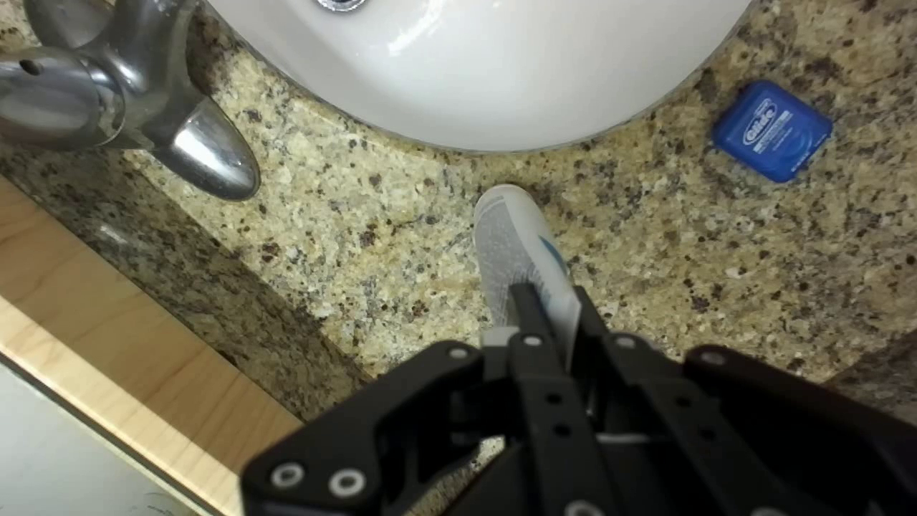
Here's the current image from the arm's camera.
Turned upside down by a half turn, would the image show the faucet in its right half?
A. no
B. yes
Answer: B. yes
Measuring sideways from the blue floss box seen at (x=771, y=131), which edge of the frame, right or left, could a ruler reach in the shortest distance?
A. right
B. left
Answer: A. right
